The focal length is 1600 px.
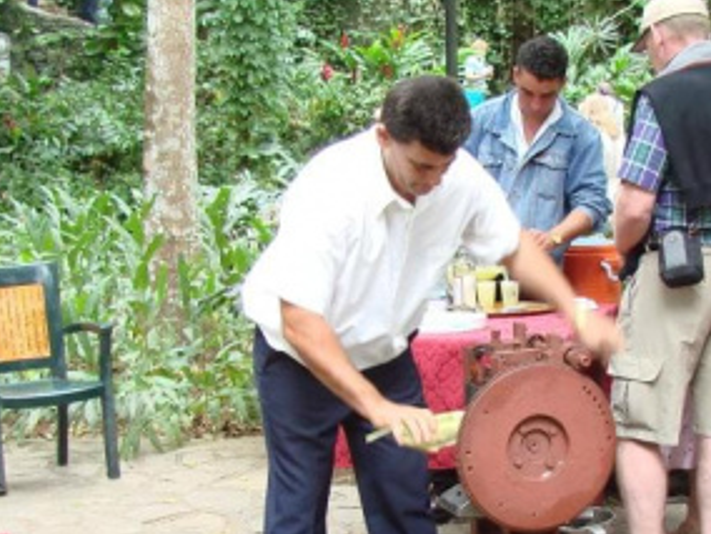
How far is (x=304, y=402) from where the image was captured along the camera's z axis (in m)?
4.38

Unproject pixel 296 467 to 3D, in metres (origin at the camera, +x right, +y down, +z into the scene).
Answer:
(-0.16, 0.55, 4.41)

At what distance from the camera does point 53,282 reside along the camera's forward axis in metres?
7.60

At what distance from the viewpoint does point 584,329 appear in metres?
4.19

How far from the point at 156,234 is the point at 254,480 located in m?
2.50

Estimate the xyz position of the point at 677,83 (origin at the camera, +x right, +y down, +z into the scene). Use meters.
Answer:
(1.05, -0.60, 5.22)

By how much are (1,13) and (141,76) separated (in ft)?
5.41

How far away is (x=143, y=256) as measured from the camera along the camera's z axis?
9.37m

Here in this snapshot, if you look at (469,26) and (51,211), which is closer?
(51,211)

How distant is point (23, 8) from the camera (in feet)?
55.7

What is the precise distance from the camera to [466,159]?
4.48m

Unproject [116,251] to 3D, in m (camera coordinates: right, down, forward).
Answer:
(-1.49, -0.09, 10.17)

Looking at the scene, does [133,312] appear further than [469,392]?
Yes

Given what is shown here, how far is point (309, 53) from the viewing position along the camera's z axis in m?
17.2

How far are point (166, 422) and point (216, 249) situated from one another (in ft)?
6.40

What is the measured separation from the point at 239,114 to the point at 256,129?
196 mm

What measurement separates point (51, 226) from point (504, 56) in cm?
879

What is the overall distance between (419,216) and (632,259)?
1327 millimetres

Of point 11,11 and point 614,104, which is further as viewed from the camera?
point 11,11

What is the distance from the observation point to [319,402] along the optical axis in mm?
4392

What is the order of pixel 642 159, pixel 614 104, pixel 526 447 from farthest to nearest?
pixel 614 104 → pixel 642 159 → pixel 526 447

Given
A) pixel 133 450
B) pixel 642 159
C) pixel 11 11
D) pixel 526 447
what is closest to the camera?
pixel 526 447

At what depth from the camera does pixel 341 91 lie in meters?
15.4
